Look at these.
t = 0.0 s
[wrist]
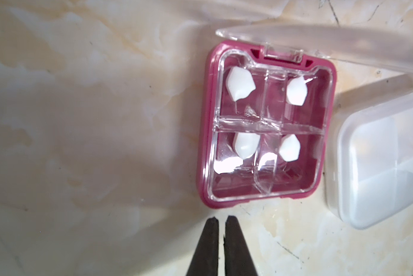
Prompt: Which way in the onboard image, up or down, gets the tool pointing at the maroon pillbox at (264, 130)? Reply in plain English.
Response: For pointing at the maroon pillbox at (264, 130), the required shift in the wrist image is up.

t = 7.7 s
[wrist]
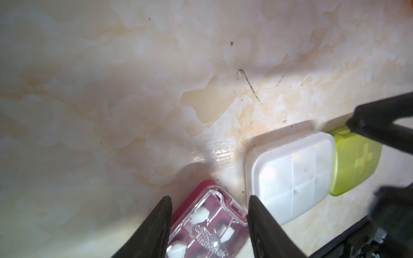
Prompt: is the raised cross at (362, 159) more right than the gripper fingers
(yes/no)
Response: yes

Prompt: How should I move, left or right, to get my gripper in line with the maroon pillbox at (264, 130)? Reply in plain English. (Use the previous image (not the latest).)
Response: To center on the maroon pillbox at (264, 130), the arm must translate right.

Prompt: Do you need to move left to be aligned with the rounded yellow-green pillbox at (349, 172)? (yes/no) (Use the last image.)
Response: no

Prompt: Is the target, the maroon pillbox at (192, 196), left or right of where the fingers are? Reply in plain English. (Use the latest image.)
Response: Measured against the claw, the maroon pillbox at (192, 196) lies left.

